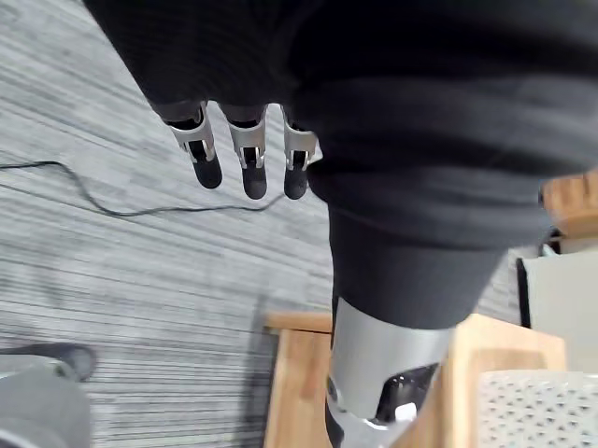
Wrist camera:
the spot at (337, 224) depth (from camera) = 7 cm
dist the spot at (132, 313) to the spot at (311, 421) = 38 cm
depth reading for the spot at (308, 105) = 6 cm
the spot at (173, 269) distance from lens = 59 cm
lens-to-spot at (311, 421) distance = 49 cm
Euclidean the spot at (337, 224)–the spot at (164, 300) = 59 cm
